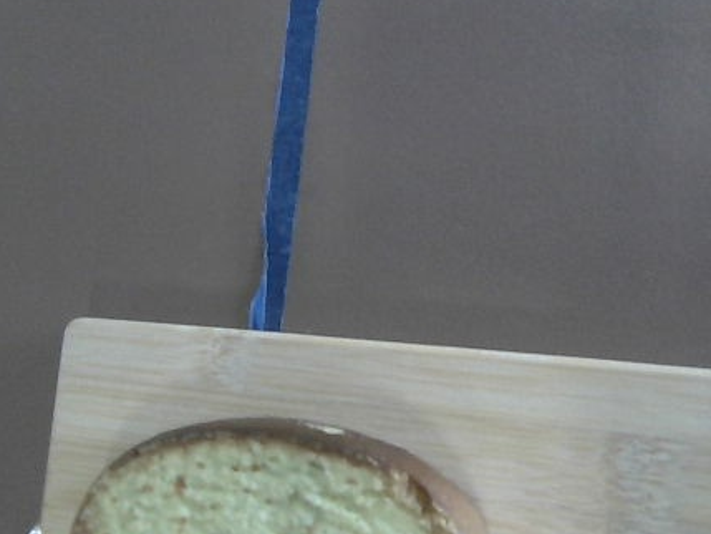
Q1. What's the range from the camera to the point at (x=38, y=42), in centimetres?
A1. 26.1

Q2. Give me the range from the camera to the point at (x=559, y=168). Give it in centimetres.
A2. 21.2

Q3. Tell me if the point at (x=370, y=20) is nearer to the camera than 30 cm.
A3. yes

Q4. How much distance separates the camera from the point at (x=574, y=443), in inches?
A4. 7.4

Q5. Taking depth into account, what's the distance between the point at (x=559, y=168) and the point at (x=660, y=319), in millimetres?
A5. 49

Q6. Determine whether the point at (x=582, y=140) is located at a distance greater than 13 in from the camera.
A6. no

